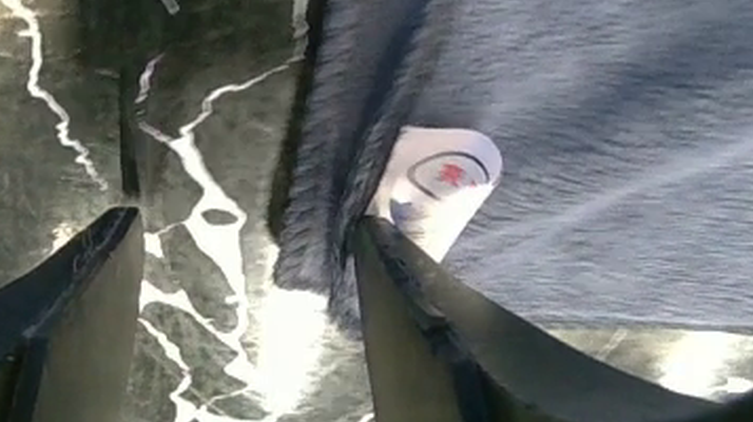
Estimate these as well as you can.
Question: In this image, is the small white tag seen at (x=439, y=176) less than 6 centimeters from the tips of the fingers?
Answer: Yes

